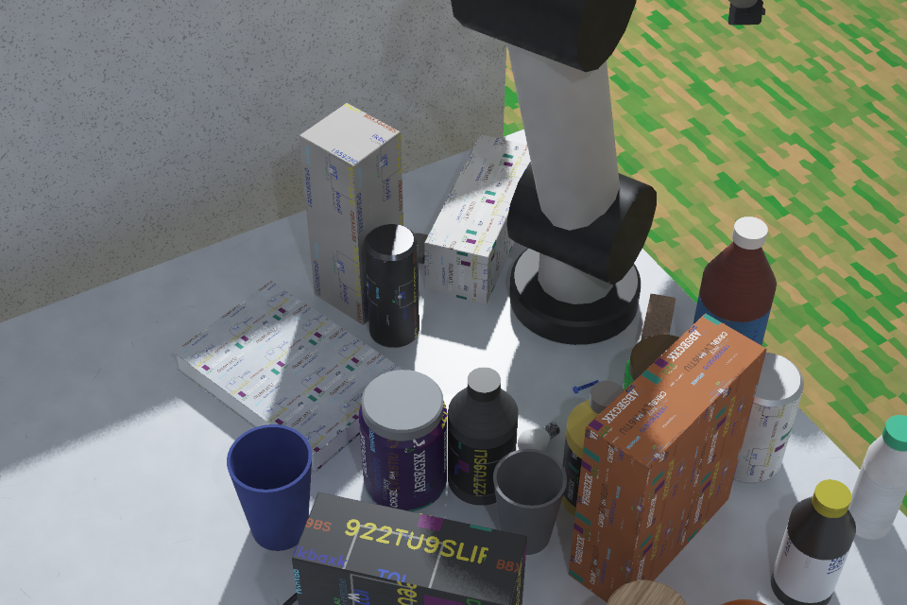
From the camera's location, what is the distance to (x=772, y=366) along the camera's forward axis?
4.038ft

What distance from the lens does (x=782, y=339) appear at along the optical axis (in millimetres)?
2416

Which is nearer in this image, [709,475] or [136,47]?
[709,475]

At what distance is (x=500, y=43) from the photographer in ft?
5.398

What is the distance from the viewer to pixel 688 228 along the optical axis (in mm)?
2621

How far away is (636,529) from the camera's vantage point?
3.597 feet

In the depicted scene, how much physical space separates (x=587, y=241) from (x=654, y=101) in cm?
165.7

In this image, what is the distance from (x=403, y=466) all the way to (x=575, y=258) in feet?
0.936

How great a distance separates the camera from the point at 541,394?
4.480ft

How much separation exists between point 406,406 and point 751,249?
343 mm

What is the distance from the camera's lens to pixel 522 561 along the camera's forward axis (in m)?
0.996

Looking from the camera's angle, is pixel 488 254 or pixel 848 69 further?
pixel 848 69

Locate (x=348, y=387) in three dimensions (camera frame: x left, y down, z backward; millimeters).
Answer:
(105, 84, -1336)

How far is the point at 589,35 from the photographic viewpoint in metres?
1.037

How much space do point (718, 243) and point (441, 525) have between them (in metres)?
1.699

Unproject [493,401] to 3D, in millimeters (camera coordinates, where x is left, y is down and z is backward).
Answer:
(-36, 88, -1193)

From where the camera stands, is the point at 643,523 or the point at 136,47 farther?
the point at 136,47
